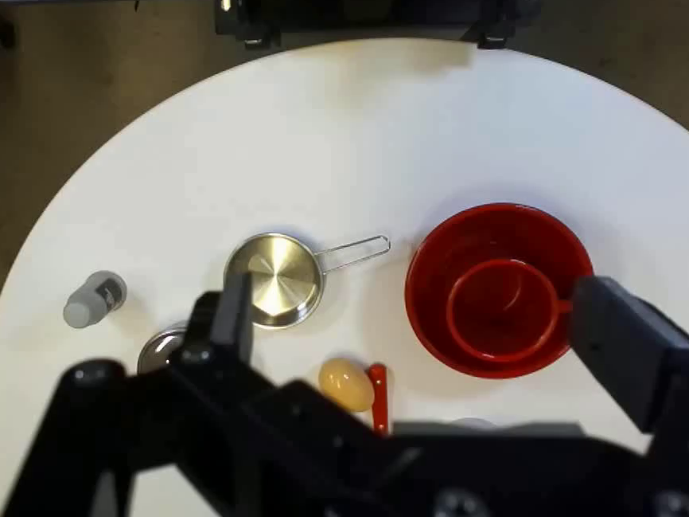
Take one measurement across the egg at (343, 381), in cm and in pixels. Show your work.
Physical size ≈ 6.1 cm
Endpoints: (322, 367), (372, 401)
Size in the image = √((372 − 322)² + (401 − 367)²) = 60 px
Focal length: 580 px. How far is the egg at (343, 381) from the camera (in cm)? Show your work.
Distance = focal length × physical size ÷ size in the image = 580 × 6.1 ÷ 60 = 59.0 cm
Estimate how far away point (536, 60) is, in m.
0.531
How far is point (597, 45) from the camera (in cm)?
125.5
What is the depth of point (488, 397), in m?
0.602
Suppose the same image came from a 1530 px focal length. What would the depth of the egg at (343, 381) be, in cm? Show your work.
Distance = focal length × physical size ÷ size in the image = 1530 × 6.1 ÷ 60 = 155.6 cm
